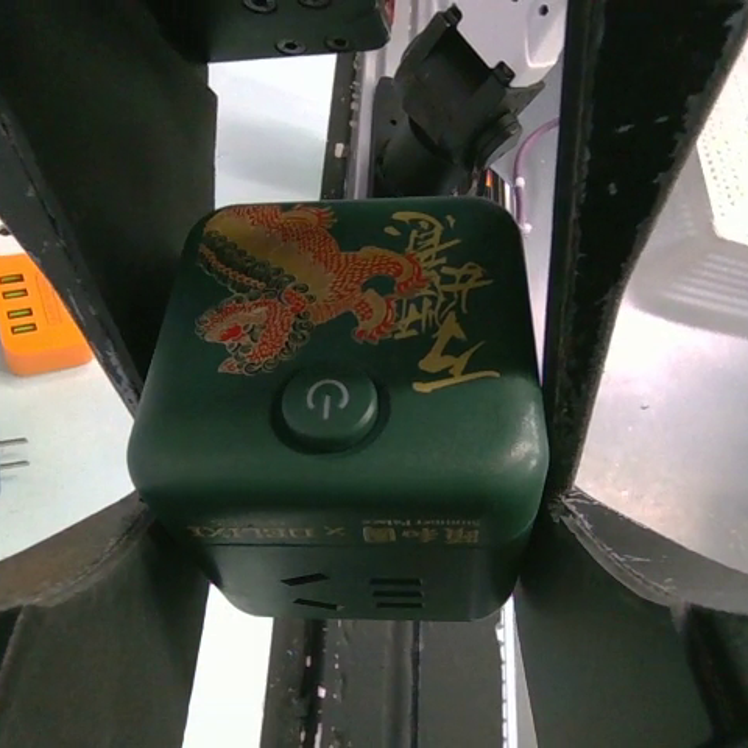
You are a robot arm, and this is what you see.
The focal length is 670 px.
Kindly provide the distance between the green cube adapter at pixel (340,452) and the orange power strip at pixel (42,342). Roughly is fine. about 33 cm
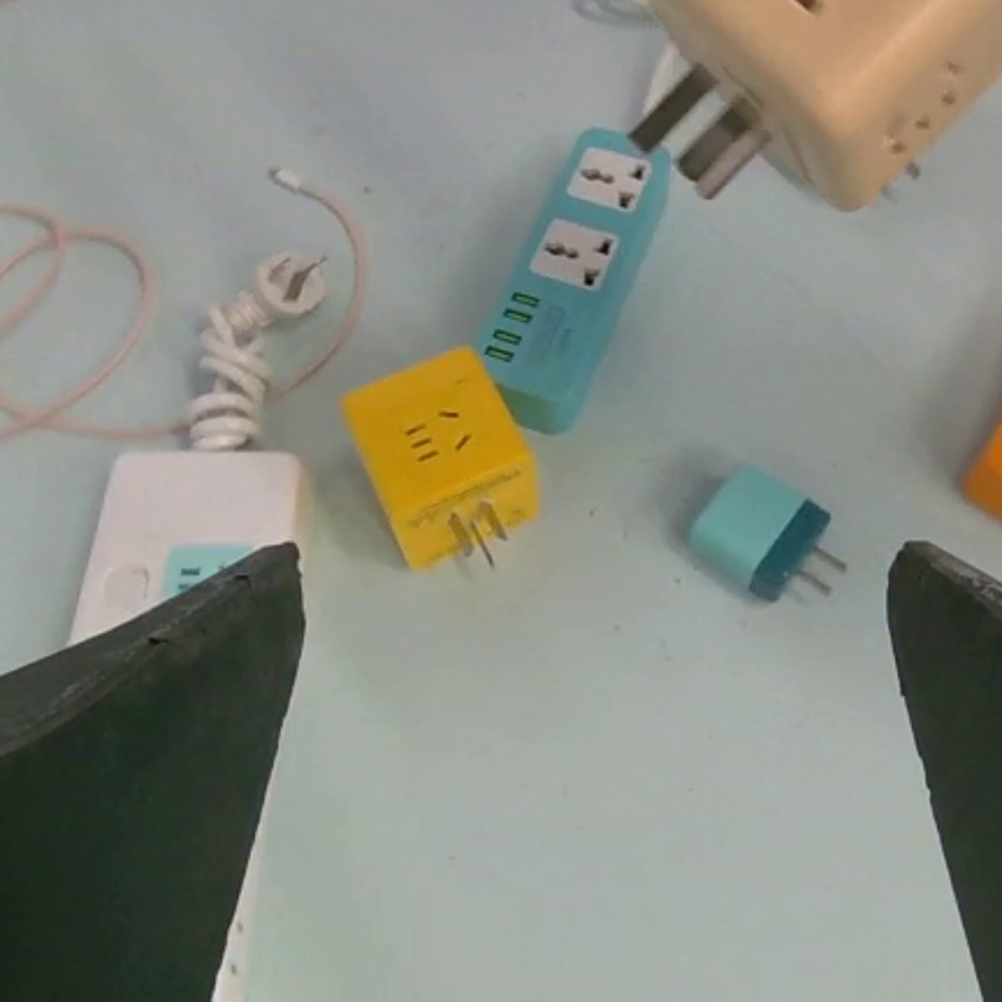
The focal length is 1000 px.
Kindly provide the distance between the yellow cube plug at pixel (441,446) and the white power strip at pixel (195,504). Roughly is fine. about 11 cm
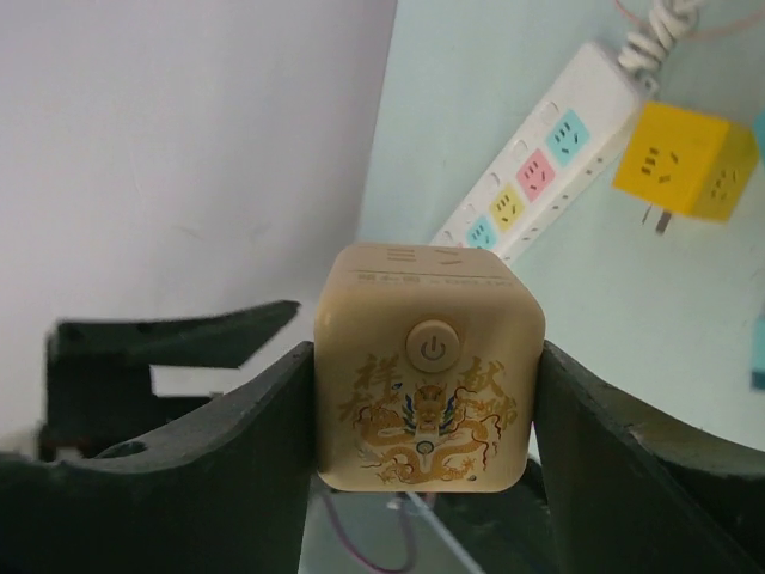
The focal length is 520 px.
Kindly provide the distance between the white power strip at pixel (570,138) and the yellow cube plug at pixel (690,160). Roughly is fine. about 12 cm
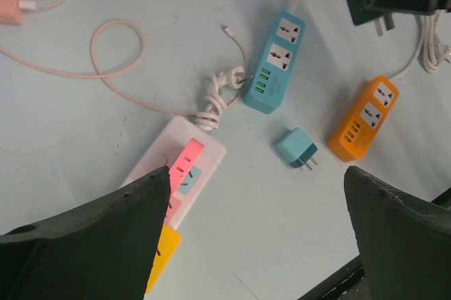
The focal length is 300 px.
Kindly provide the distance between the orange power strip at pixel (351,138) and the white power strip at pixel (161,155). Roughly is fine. about 27 cm
